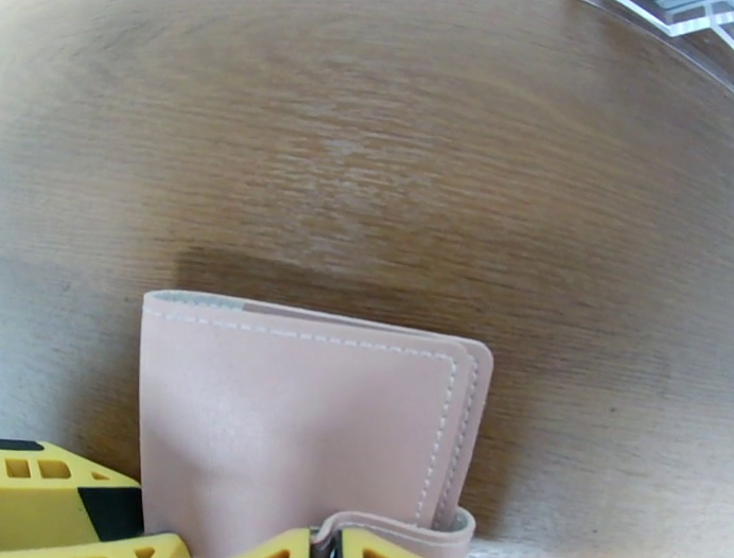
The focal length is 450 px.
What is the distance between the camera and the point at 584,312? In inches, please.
approx. 3.8 inches

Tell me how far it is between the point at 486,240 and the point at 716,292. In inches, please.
approx. 2.8 inches

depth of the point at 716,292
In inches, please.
approx. 3.6 inches

